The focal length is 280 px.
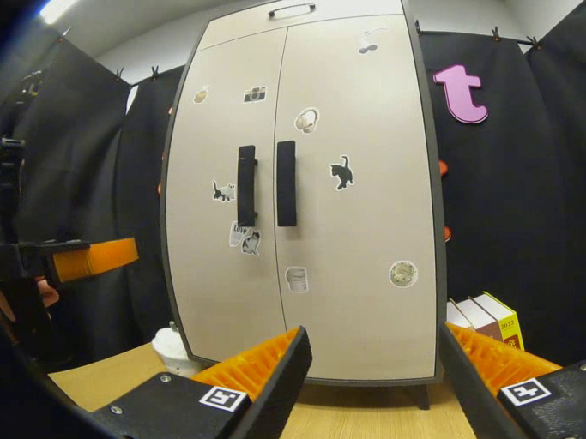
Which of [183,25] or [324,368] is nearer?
[324,368]

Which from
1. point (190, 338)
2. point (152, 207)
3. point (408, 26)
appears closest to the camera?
point (408, 26)

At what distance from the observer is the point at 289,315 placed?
1.472 ft

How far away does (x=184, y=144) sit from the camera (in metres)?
0.522

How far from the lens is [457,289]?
79.1 centimetres

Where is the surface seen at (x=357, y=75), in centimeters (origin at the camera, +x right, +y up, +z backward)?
(9.7, 28.3, -40.5)

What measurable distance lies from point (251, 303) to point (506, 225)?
2.700ft

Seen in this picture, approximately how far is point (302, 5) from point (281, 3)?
0.065m

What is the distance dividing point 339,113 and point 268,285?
34.6cm

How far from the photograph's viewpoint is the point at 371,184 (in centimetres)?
39.8

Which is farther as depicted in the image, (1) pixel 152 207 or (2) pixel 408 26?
(1) pixel 152 207

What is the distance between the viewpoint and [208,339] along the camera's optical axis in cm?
51.4

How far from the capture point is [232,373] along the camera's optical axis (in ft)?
0.343

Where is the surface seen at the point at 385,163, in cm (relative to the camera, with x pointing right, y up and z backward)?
(13.9, 9.7, -39.0)

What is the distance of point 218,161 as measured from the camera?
49.0 cm

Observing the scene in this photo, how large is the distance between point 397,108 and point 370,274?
30.6cm

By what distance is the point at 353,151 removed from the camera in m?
0.407

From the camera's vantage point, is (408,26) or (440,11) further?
(440,11)

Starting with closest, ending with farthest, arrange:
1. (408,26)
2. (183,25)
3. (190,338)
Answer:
(408,26), (190,338), (183,25)

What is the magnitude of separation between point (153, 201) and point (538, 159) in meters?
1.434

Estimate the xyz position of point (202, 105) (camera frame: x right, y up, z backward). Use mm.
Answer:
(-206, 258, -513)

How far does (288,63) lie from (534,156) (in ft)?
2.832

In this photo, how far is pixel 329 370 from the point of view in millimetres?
429
